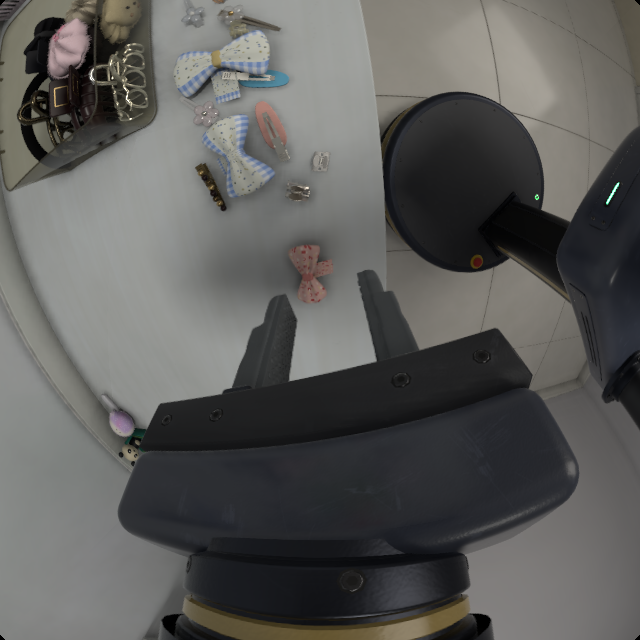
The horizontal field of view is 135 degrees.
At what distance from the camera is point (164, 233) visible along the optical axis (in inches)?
9.26

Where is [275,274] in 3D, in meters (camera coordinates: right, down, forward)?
(-0.044, -0.045, 0.261)

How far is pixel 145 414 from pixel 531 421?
1.767ft

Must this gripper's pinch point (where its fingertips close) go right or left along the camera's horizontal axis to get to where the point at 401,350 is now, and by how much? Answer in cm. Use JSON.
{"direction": "right", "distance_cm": 2.3}

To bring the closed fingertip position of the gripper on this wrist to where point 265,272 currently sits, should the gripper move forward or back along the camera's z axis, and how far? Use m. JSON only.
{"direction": "forward", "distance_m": 0.105}

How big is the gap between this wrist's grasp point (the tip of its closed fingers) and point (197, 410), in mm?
100

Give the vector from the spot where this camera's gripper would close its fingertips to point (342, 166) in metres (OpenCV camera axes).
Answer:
(0.016, -0.118, 0.050)

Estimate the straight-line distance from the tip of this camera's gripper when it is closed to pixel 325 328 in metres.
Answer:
0.142

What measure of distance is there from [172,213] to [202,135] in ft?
0.268

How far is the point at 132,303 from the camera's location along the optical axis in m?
0.280

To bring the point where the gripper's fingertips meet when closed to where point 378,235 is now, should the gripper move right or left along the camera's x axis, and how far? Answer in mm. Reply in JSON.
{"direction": "right", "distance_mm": 51}

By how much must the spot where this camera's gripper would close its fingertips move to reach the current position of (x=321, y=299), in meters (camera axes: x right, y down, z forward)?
(-0.002, -0.007, 0.101)

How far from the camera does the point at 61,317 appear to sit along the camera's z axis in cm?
29.3

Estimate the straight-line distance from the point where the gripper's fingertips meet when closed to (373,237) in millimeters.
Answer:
115

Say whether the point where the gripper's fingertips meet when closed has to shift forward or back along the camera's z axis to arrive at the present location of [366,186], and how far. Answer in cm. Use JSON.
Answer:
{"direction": "forward", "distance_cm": 5.9}

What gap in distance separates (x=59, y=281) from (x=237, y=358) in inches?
11.82

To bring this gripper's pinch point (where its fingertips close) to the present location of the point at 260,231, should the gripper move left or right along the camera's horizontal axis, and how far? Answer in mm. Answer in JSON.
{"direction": "left", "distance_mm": 58}

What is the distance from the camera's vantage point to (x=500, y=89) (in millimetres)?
607

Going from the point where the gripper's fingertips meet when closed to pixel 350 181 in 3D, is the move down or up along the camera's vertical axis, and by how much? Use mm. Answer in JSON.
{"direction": "up", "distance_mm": 107}

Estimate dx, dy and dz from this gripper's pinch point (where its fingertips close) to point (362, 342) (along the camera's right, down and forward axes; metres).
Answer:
(0.045, 0.039, 0.150)
